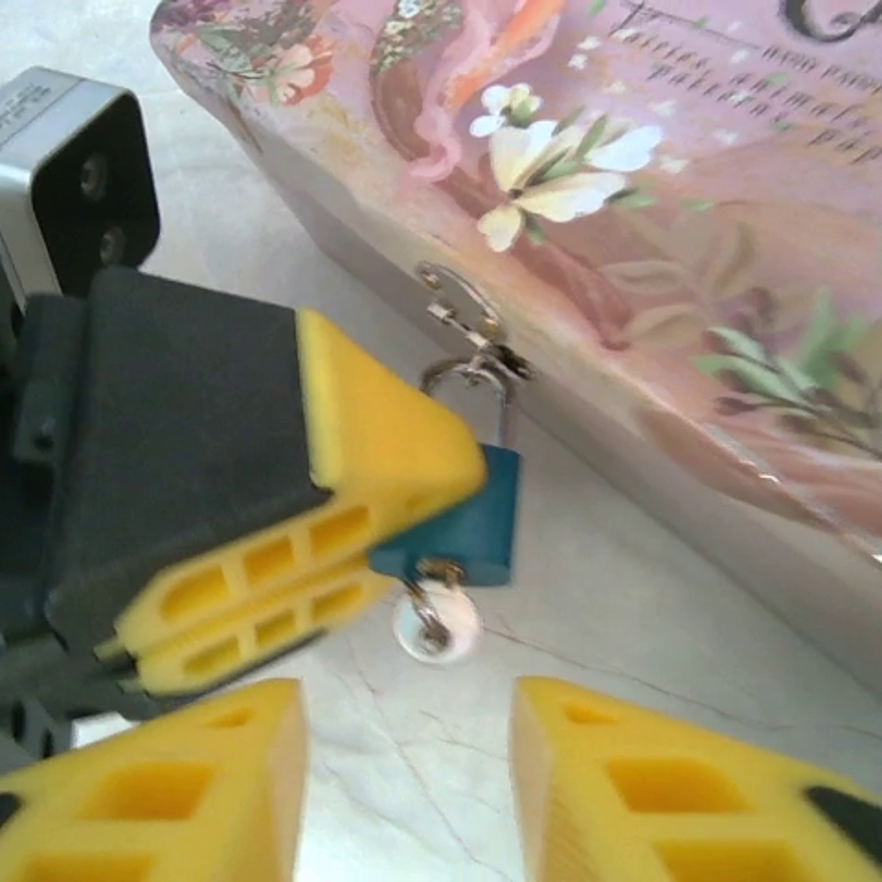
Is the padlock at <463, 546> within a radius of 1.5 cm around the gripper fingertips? No
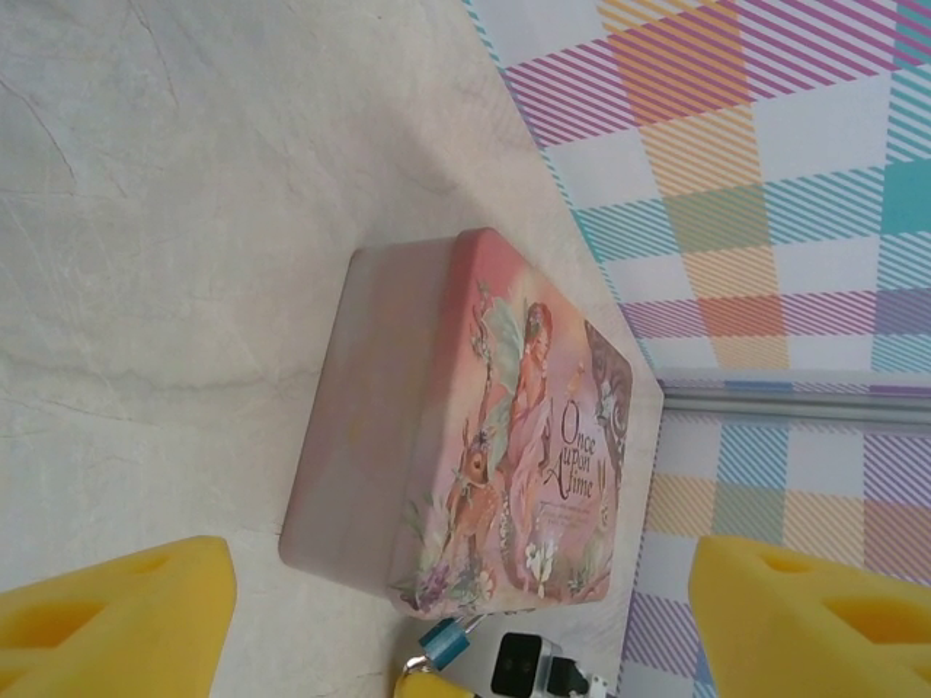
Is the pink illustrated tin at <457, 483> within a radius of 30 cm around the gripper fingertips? Yes
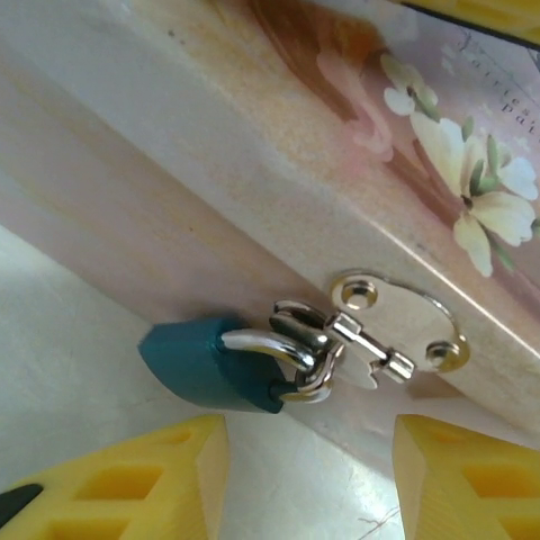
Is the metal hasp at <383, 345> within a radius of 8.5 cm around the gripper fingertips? Yes
